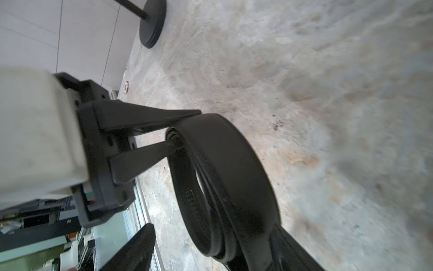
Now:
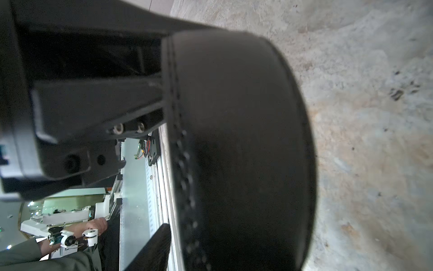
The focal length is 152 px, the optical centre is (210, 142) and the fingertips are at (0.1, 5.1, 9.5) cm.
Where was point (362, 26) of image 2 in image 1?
[256, 88]
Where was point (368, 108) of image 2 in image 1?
[266, 135]
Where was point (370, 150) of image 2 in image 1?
[270, 159]
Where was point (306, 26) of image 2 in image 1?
[230, 84]
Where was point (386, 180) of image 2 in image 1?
[279, 175]
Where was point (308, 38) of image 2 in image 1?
[232, 91]
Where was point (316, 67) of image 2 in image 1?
[239, 110]
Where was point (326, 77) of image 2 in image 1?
[244, 116]
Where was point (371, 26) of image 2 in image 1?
[259, 89]
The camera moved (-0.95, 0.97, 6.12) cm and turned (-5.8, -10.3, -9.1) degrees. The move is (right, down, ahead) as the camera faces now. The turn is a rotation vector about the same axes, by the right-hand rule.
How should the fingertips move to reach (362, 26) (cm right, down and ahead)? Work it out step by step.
In image 1: (256, 88)
Lens distortion: small
Corrected for the turn = (256, 88) rotated by (5.8, 10.3, 9.1) degrees = (301, 76)
Shift in x = 301 − 362 = -61 px
Pixels from centre = 301 − 210 = 91 px
Depth = (focal length × move right − pixels from centre × move ahead) / shift = (152 × (-0.95) − 91 × 6.12) / (-61) = (-144.4 − 556.92) / (-61) = -701.32 / (-61) = 11.5 cm
Right of the camera ≈ 11.5 cm
Down from the camera ≈ -8.2 cm
From the fingertips = (right, down, depth) − fingertips = (11.5, -8.2, 11.5) − (0.1, 5.1, 9.5) = (11.4, -13.3, 2.0) cm
Between the fingers? no
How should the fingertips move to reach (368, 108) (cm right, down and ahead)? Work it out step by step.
In image 1: (266, 135)
Lens distortion: small
Corrected for the turn = (266, 135) rotated by (5.8, 10.3, 9.1) degrees = (302, 130)
Shift in x = 302 − 368 = -66 px
Pixels from centre = 302 − 210 = 92 px
Depth = (focal length × move right − pixels from centre × move ahead) / shift = (152 × (-0.95) − 92 × 6.12) / (-66) = (-144.4 − 563.04) / (-66) = -707.44 / (-66) = 10.7 cm
Right of the camera ≈ 11.2 cm
Down from the camera ≈ -2.2 cm
From the fingertips = (right, down, depth) − fingertips = (11.2, -2.2, 10.7) − (0.1, 5.1, 9.5) = (11.1, -7.3, 1.2) cm
Between the fingers? no
